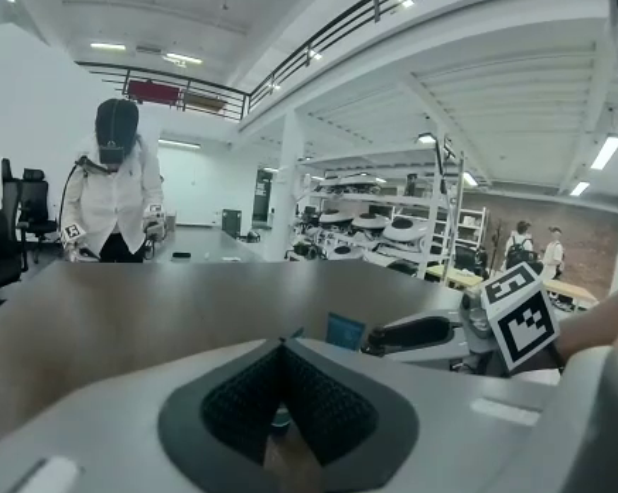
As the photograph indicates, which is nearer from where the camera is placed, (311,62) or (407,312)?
(407,312)

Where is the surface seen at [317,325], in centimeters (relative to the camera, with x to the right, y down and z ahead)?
(1.7, 14.6, 38.3)

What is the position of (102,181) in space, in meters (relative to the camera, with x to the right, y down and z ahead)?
(-0.873, -0.275, 0.640)

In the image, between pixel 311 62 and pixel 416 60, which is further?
pixel 311 62

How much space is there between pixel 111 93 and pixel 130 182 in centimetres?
292.1

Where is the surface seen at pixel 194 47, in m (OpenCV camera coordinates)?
(-3.402, -6.307, 4.522)

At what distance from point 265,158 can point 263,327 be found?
611.6 centimetres

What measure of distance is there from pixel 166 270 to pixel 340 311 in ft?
1.475

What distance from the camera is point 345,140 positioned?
3.955 meters

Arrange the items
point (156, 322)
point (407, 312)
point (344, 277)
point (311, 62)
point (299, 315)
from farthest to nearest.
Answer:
point (311, 62) > point (344, 277) > point (407, 312) > point (299, 315) > point (156, 322)

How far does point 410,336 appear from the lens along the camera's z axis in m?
0.264

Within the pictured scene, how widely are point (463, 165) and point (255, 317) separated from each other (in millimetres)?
2139

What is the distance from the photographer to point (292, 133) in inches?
109.54

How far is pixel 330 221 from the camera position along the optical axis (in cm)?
235.1

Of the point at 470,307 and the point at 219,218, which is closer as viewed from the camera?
the point at 470,307

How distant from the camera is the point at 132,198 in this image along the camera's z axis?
2.557 ft

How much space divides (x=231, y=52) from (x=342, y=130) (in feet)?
16.883

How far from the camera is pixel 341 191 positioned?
7.123ft

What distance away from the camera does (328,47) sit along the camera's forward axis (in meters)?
2.379

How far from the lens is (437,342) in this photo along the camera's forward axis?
8.21 inches

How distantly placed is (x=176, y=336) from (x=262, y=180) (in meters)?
6.131

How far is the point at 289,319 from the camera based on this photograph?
0.385m

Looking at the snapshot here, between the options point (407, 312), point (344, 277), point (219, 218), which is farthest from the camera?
point (219, 218)
